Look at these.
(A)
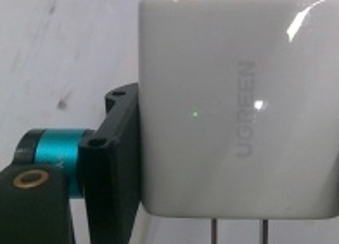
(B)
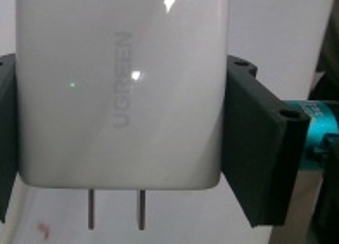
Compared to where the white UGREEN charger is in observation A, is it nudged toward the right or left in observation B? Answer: left
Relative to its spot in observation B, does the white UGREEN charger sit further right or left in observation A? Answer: right
